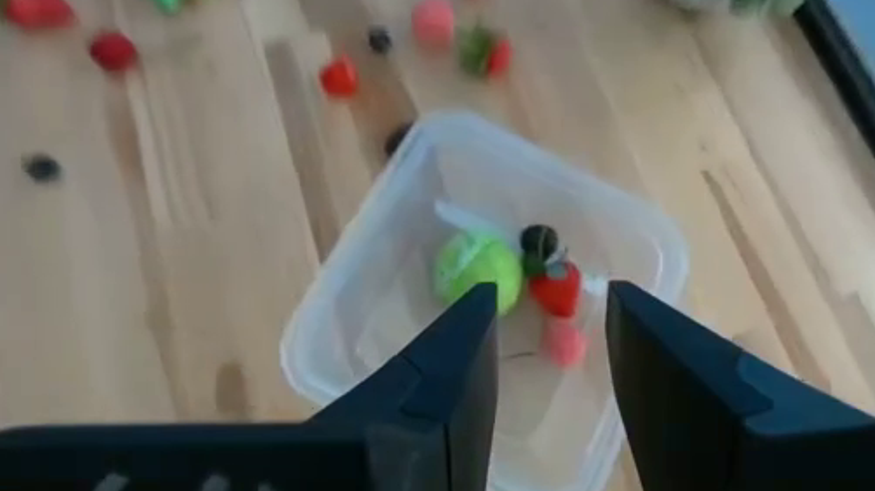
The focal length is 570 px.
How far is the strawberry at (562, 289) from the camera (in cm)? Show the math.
Actual span ≈ 3.0 cm
Edges: (540, 305), (580, 277)
Apparent span = √((580 - 540)² + (305 - 277)²) = 49 px
Depth = focal length × actual span / apparent span = 570 × 3.0 / 49 = 34.9 cm
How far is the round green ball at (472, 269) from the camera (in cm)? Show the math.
Actual span ≈ 5.2 cm
Edges: (435, 261), (522, 281)
Apparent span = √((522 - 435)² + (281 - 261)²) = 89 px
Depth = focal length × actual span / apparent span = 570 × 5.2 / 89 = 33.3 cm
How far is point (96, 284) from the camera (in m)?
0.33
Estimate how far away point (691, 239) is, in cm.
38.9
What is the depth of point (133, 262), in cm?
33.8
